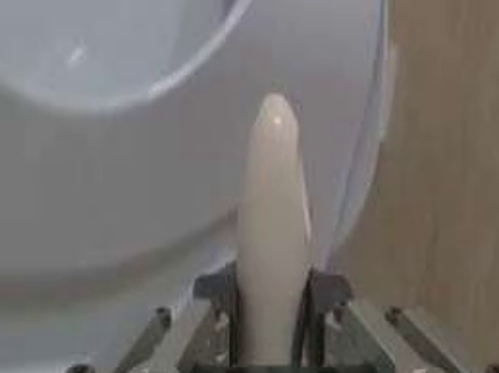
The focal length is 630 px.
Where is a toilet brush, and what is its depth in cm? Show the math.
Position in the image: (274, 206)
Edge pixels: (239, 229), (313, 229)
Span in the image = 313 - 239 = 74 px
Actual span ~ 2.2 cm
Distance from the camera = focal length * actual span / span in the image = 630 * 2.2 / 74 = 18.7 cm
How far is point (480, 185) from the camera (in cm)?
64.9
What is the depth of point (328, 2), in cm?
35.3
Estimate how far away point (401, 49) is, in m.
0.753
